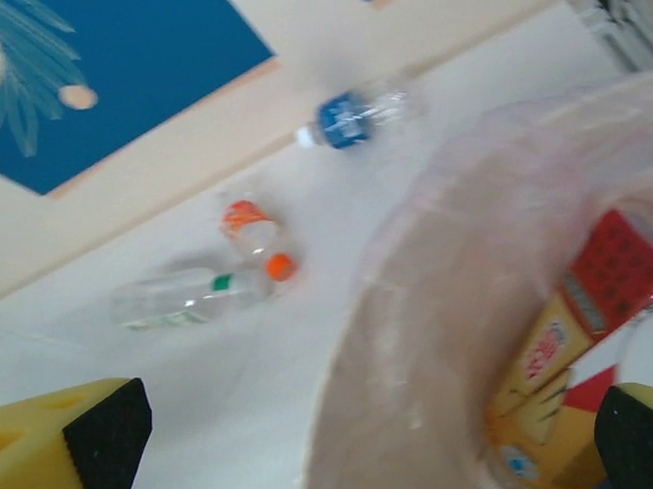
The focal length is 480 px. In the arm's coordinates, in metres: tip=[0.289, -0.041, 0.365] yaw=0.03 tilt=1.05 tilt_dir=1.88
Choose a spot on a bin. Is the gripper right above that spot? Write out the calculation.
Bin: at (391, 342)
Where the gripper would land: (525, 461)
Error right in the picture ≈ -0.030 m
Error up in the picture ≈ 0.037 m
Picture right, in the arm's axes = (cos(yaw), sin(yaw)) = (cos(0.03), sin(0.03)) = (1.000, 0.030)
Picture up, in the arm's axes = (-sin(yaw), cos(yaw)) = (-0.030, 1.000)
Move = error right × picture right + error up × picture up = -0.030 × (1.000, 0.030) + 0.037 × (-0.030, 1.000) = (-0.031, 0.036) m
New position = tip + move = (0.289, -0.041) + (-0.031, 0.036) = (0.258, -0.005) m
Distance to move = √((-0.031)² + 0.036²) = 0.048 m
Lined up (within 0.02 m)? 0.048 ≥ 0.02, so no
